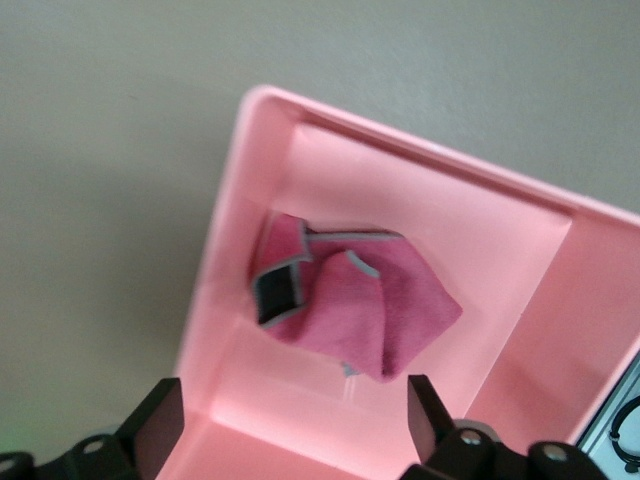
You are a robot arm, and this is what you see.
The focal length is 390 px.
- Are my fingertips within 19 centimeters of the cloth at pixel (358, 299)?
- yes
